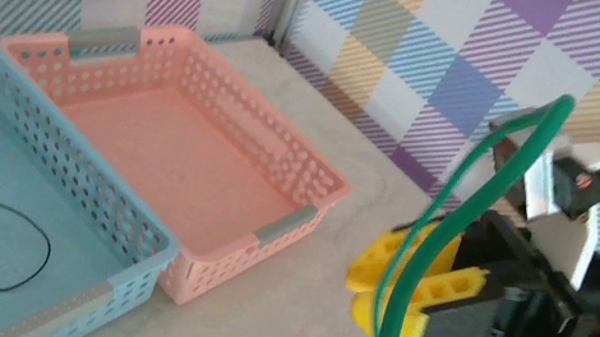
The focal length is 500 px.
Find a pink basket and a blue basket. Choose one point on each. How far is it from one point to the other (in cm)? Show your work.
Pink basket: at (235, 180), depth ≈ 58.0 cm
Blue basket: at (31, 165), depth ≈ 46.4 cm
Offset in the image plane ≈ 16.2 cm
Depth offset = 58.0 − 46.4 = 11.6 cm
Straight-line distance = √(offset in the image plane² + depth offset²) = √(16.2² + 11.6²) = 19.9 cm
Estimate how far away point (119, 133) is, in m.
0.545
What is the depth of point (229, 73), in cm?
57.9
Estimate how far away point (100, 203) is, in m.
0.426
